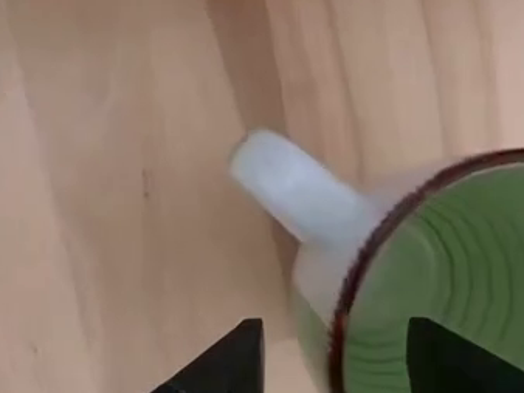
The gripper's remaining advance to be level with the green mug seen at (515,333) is 4 cm.
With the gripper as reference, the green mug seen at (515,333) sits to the right.
